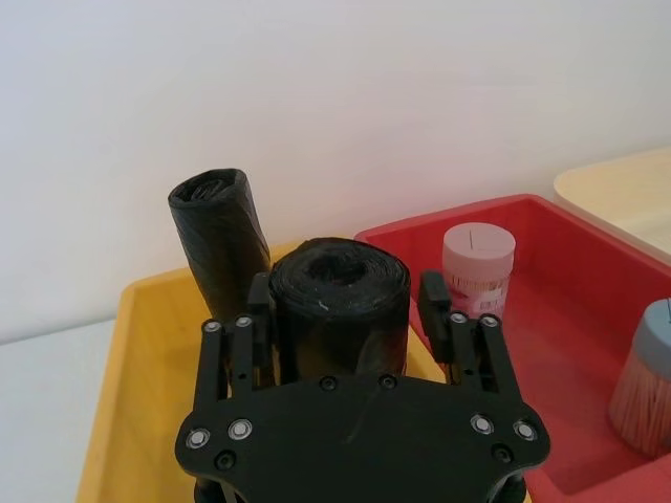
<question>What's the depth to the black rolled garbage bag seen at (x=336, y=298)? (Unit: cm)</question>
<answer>approx. 15 centimeters</answer>
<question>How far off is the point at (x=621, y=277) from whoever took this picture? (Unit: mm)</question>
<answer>approx. 326 millimeters</answer>
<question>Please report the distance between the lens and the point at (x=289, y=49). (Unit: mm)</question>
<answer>approx. 312 millimeters</answer>
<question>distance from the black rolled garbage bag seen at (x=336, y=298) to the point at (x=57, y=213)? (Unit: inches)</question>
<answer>approx. 11 inches</answer>
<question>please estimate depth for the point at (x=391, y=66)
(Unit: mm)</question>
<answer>approx. 346 millimeters</answer>
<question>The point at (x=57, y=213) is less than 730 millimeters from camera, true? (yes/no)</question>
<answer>yes</answer>
